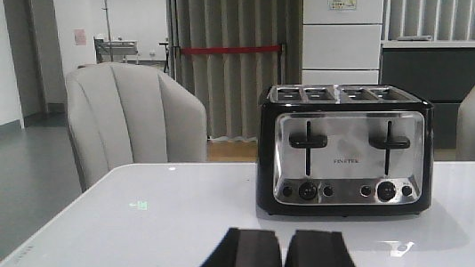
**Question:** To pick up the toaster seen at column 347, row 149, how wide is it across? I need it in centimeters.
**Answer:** Roughly 25.1 cm.

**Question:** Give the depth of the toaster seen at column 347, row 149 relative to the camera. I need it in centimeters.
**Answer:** Roughly 62.9 cm.

